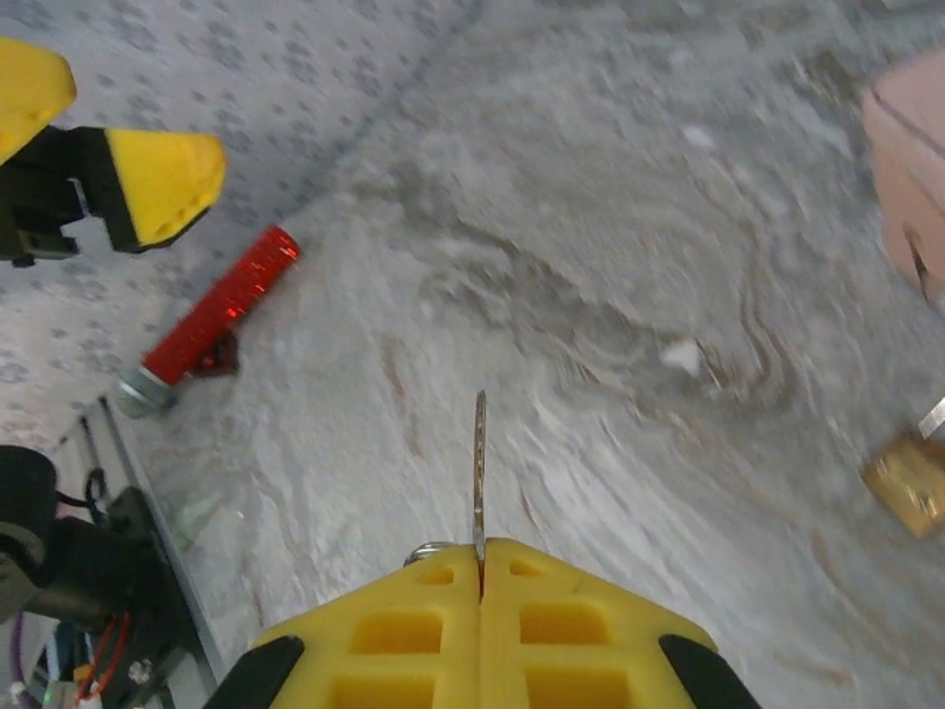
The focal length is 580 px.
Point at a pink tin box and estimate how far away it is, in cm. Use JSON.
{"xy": [904, 107], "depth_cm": 21.2}
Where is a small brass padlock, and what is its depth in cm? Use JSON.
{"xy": [904, 476], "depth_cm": 20.3}
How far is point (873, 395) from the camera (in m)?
0.242
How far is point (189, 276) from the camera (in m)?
0.681
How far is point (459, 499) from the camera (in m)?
0.321
